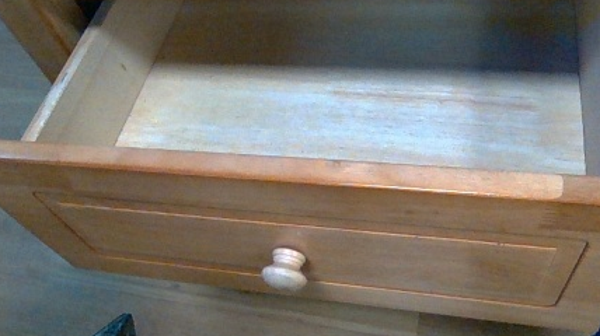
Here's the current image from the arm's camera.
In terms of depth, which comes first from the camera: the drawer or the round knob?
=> I'd say the drawer.
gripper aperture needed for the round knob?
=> It's about 2.1 centimeters across.
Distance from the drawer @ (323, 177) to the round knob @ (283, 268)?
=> My estimate is 7.3 centimeters.
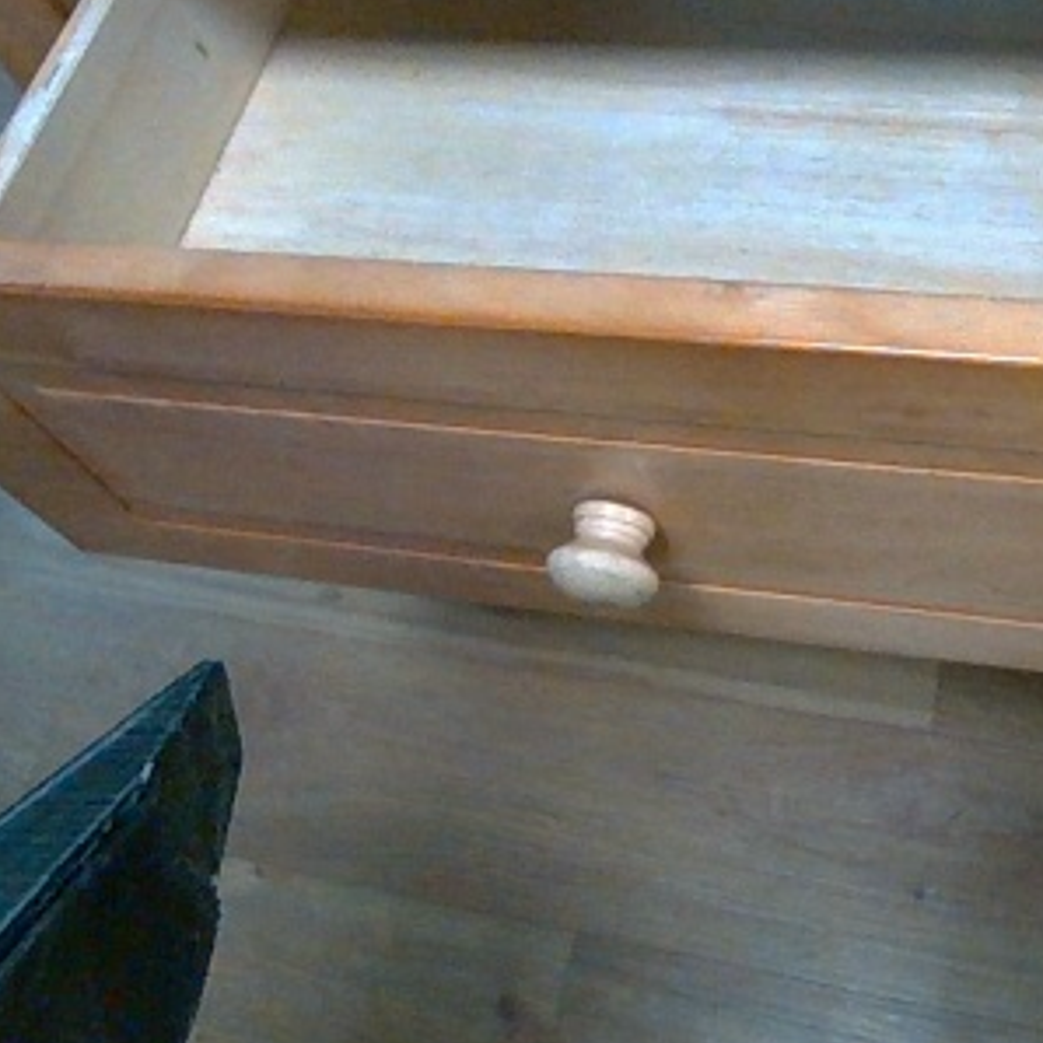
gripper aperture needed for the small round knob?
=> It's about 2.1 centimeters across.
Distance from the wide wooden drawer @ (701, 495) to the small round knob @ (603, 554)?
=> My estimate is 2.5 centimeters.
